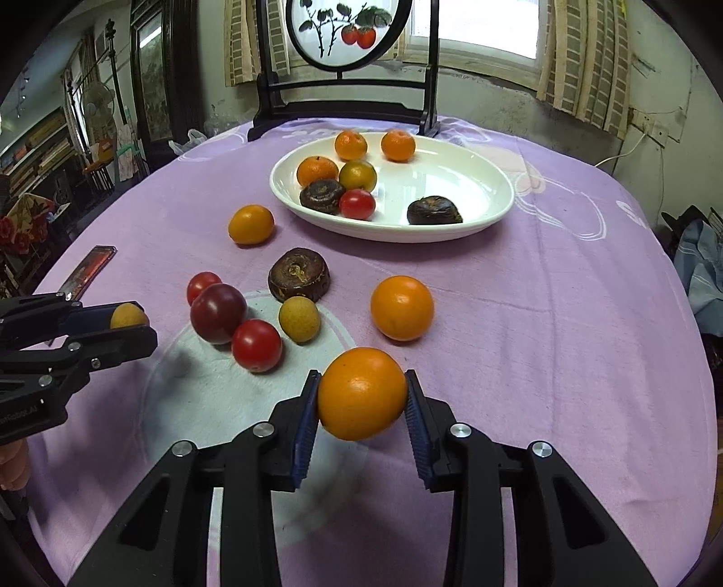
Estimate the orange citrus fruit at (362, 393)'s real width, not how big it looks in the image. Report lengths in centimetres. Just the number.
3.5
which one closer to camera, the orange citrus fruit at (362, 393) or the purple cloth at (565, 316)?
orange citrus fruit
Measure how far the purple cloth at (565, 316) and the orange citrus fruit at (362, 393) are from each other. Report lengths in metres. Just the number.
0.179
